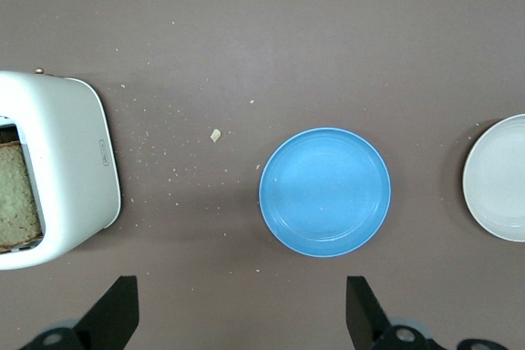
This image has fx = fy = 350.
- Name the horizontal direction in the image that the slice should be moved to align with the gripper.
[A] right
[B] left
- A
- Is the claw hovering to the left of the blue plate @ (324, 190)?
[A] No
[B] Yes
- B
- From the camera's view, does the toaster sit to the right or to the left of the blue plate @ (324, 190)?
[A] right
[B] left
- B
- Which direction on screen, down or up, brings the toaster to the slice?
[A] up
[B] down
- B
